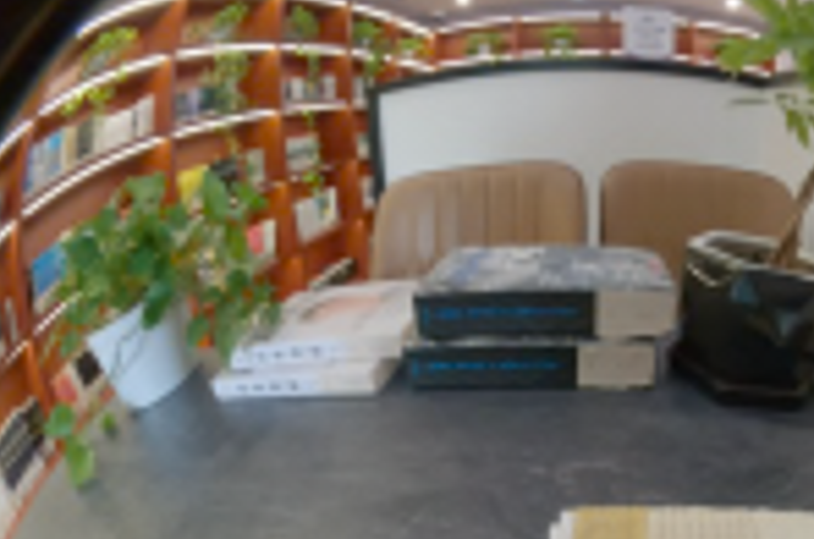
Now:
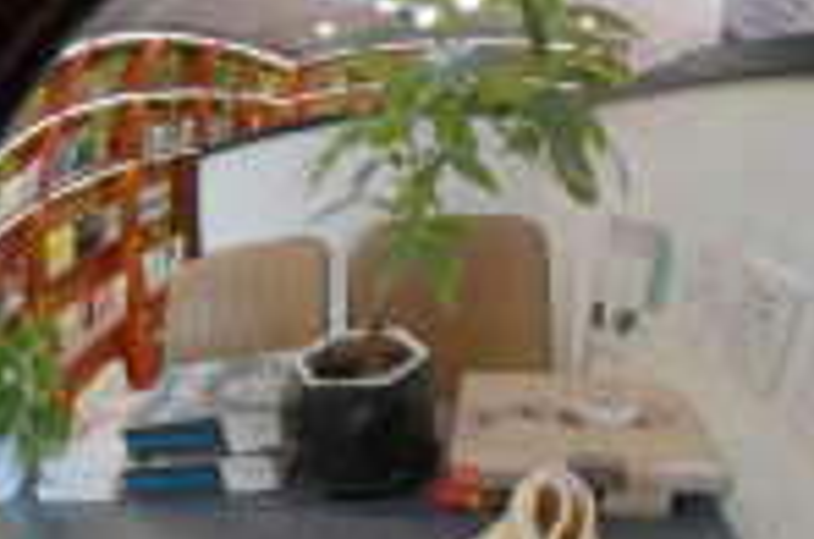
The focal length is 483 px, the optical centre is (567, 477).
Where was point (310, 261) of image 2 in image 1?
[562, 187]
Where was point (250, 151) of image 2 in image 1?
[441, 90]
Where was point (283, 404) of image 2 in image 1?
[680, 288]
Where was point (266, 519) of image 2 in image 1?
[649, 418]
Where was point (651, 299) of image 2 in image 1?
out of view
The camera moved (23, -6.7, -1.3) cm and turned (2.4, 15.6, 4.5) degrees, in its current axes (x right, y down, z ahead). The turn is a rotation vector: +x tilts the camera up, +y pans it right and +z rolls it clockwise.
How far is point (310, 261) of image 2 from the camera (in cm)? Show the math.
In image 1: (562, 187)
Lens distortion: too large to triangulate
Estimated depth ≈ 72.0 cm
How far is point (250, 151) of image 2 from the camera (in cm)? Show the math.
In image 1: (441, 90)
Lens distortion: too large to triangulate
Estimated depth ≈ 91.4 cm
